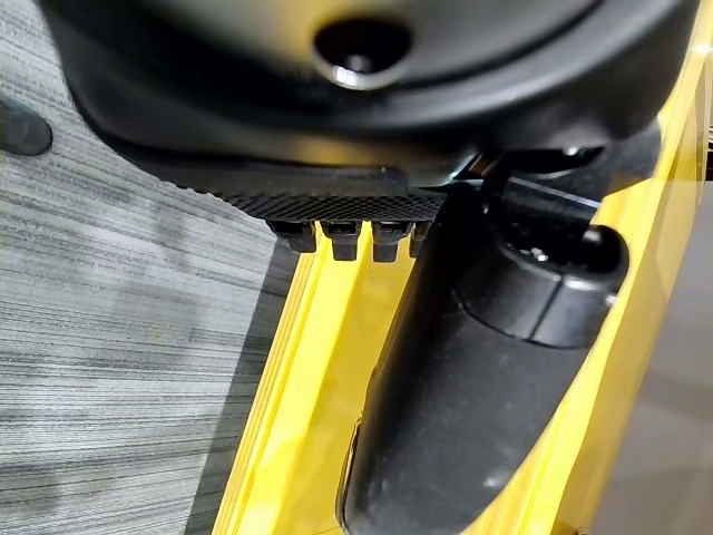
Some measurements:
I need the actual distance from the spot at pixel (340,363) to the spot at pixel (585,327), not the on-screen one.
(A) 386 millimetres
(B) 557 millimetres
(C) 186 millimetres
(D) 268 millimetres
B

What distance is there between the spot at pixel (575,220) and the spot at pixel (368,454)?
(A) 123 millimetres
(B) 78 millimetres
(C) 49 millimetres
B

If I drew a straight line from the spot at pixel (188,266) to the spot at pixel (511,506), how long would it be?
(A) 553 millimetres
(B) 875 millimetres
A

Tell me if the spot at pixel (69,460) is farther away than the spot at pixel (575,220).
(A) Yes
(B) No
A

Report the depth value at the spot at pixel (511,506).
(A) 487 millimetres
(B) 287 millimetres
B

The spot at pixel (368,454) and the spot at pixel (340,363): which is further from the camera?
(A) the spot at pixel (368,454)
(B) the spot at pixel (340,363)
B

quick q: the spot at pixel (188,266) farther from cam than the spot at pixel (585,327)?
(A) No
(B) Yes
B

